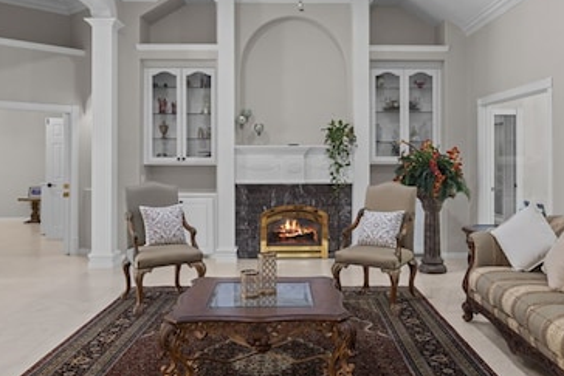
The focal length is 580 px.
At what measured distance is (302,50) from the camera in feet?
24.5

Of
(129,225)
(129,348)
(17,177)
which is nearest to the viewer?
(129,348)

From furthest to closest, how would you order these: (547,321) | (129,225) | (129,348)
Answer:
(129,225) → (129,348) → (547,321)

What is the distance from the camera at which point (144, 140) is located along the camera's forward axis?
7.36 m

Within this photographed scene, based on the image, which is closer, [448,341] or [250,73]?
[448,341]

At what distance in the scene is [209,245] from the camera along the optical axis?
7.35 m

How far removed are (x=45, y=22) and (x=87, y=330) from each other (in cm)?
486

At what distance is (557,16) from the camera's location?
474 cm

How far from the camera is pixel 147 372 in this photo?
3.70 metres

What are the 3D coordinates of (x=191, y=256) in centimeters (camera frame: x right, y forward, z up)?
(-80, 529, -59)

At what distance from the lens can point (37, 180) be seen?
12.3 meters

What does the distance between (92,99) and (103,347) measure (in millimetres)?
3669

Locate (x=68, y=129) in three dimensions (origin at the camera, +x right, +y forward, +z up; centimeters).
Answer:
(-281, 778, 79)

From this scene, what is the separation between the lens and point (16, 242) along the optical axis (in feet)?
30.0

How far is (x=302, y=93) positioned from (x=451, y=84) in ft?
6.28

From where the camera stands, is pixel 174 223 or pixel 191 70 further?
pixel 191 70

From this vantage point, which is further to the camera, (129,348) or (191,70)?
(191,70)

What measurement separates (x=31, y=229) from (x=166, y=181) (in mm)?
4180

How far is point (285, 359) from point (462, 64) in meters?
4.91

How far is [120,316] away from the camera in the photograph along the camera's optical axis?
493 centimetres

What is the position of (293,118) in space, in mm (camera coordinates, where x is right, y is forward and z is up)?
(154, 7545, 918)

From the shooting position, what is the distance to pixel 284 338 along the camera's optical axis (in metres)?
3.29

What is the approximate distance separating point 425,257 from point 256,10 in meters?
3.64
